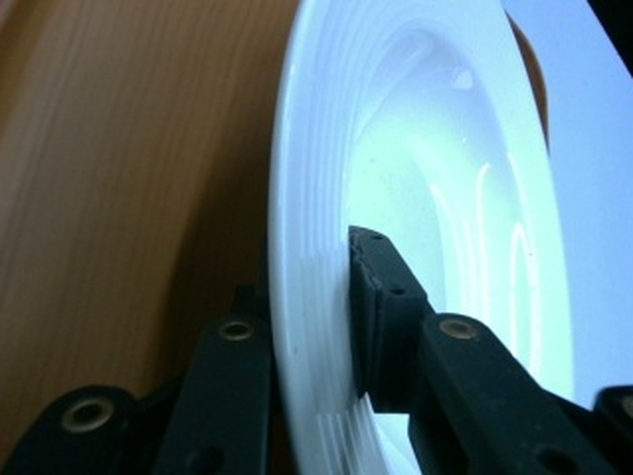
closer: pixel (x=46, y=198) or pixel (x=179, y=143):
pixel (x=46, y=198)
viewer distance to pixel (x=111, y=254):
10.6 cm
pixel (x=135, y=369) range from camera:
10.5 cm
